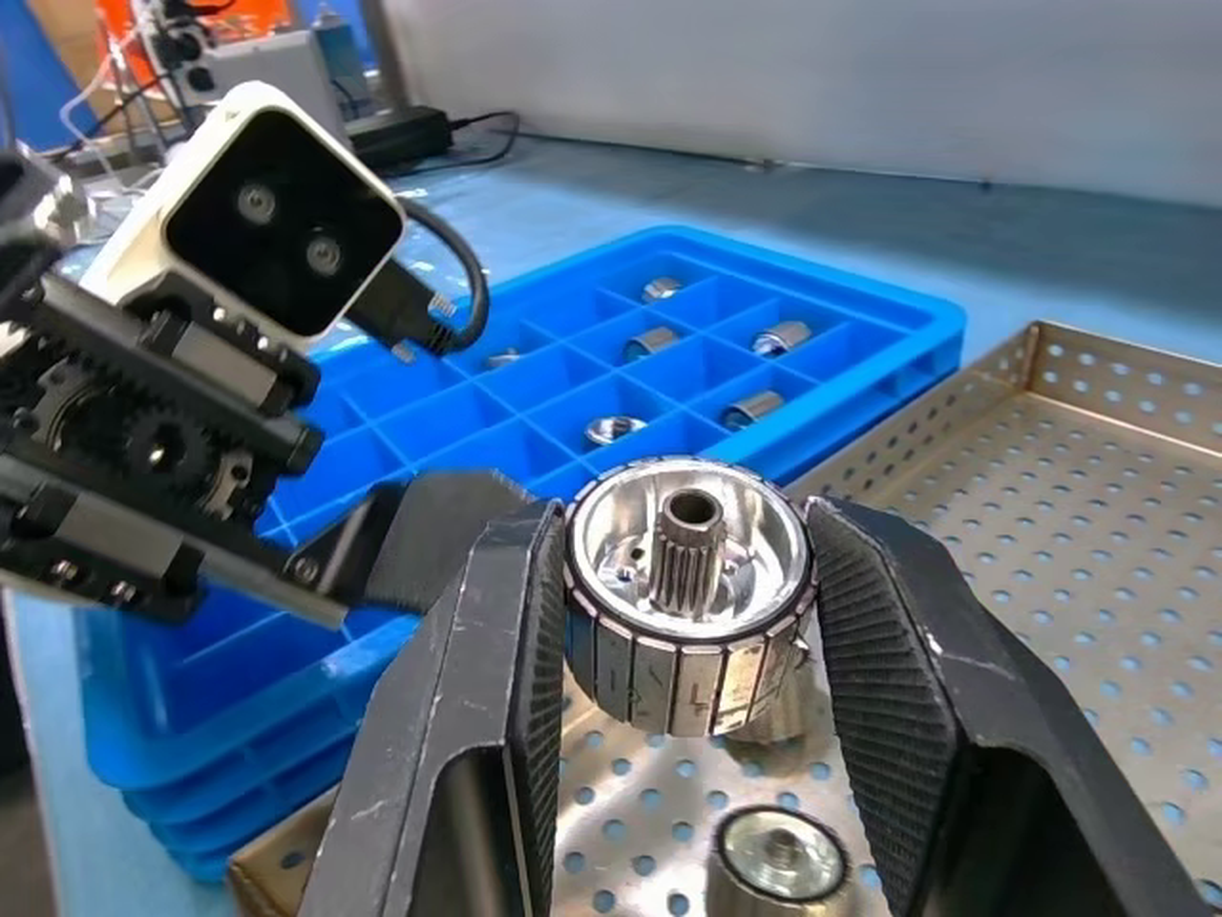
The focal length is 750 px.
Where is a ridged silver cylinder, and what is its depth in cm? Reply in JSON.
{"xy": [690, 530], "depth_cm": 8.9}
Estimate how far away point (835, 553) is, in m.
0.088
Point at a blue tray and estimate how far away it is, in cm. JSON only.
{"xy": [193, 740], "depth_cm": 19.9}
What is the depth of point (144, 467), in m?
0.138
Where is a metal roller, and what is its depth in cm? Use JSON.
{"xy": [690, 568], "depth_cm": 9.2}
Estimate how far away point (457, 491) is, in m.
0.149
